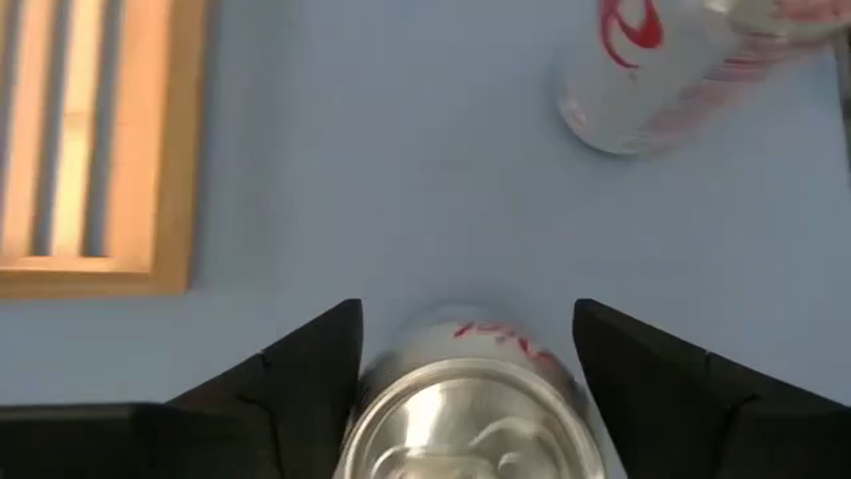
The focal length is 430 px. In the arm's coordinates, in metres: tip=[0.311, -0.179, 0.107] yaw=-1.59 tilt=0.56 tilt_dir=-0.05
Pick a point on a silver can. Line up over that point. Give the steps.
Silver can: at (464, 419)
Spot straight below the gripper: (447, 326)
Gap right in the image ≈ -0.004 m
Gap up in the image ≈ -0.021 m
Image right, in the arm's axes = (cos(yaw), sin(yaw)) = (cos(-1.59), sin(-1.59)) = (-0.019, -1.000)
Image up, in the arm's axes = (-sin(yaw), cos(yaw)) = (1.000, -0.019)
Move = gap right · image right + gap up · image up = -0.004 · (-0.019, -1.000) + (-0.021) · (1.000, -0.019) = (-0.021, 0.004) m
Target = tip + move = (0.311, -0.179) + (-0.021, 0.004) = (0.290, -0.175) m
Distance to move = √((-0.021)² + 0.004²) = 0.021 m
Lined up before the move (within 0.02 m)? 0.021 ≥ 0.02, so no
